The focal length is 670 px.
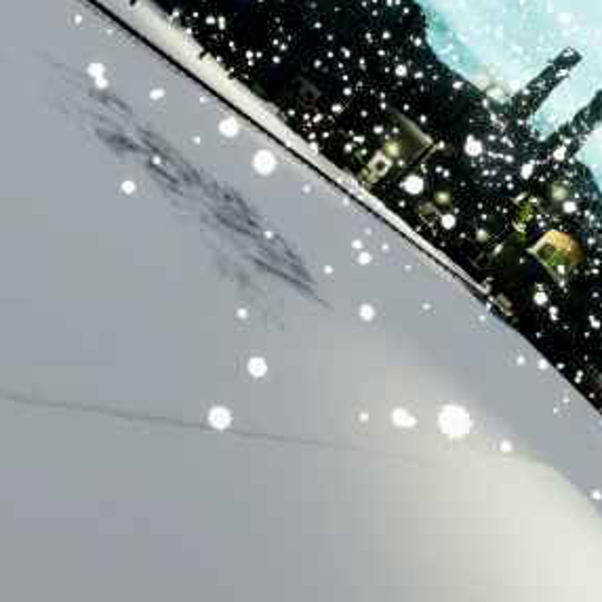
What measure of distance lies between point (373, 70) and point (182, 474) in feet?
136

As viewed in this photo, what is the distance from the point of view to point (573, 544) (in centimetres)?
1182

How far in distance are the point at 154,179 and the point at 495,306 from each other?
141 feet

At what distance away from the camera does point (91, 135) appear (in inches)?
376

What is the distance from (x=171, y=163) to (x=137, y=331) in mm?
6181

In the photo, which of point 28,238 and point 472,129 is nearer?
point 28,238

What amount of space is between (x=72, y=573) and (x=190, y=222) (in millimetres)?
7028

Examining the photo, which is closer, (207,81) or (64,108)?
(64,108)

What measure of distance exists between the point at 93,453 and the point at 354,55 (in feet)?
137

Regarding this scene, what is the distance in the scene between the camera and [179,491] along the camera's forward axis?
4659 millimetres

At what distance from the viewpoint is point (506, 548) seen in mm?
9016

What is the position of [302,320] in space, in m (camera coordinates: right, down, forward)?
(0.00, 0.22, 10.66)

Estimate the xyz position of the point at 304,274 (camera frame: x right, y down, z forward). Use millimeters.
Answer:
(46, -592, 13055)

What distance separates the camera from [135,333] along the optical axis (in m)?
6.31

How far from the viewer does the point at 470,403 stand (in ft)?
51.8

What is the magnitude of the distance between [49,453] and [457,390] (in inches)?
505

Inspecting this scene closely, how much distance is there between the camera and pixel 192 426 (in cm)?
533

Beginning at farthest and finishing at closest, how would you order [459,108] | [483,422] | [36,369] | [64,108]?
[459,108], [483,422], [64,108], [36,369]

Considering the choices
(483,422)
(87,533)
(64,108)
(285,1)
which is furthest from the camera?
(285,1)

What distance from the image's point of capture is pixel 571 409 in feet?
107

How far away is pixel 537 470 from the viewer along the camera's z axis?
14.0m

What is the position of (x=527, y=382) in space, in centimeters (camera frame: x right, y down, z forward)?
(877, 286, 2765)

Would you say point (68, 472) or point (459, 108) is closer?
point (68, 472)
